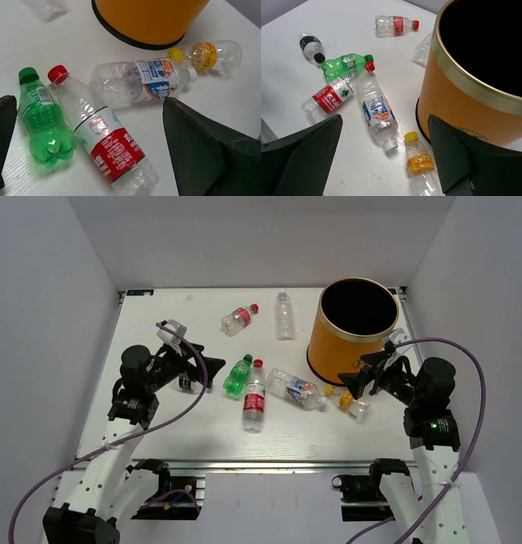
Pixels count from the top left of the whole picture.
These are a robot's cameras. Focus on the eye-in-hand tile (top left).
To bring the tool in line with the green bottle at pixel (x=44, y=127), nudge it left.
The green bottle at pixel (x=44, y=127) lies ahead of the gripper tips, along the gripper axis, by 3.2 in.
